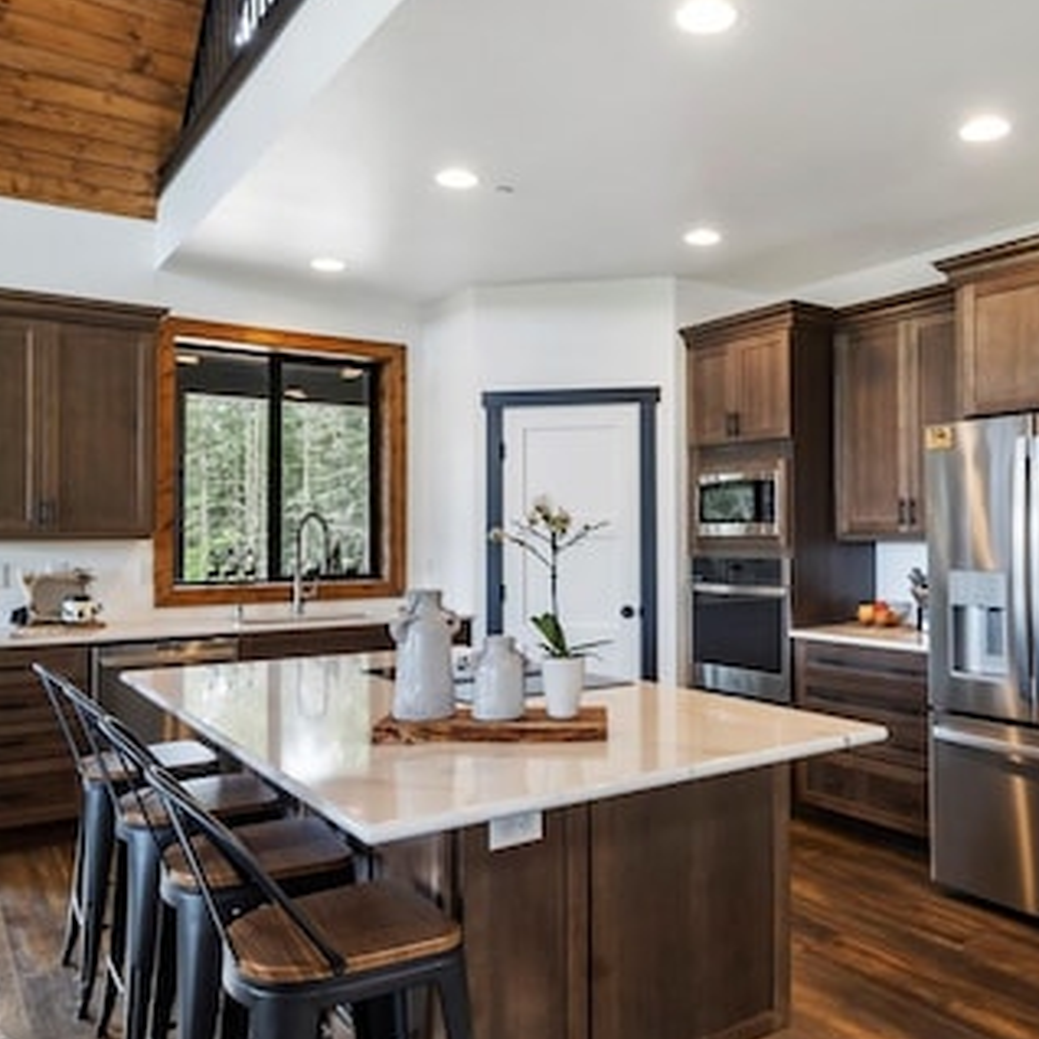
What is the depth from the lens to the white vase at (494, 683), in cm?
240.2
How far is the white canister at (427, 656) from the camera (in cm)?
246.5
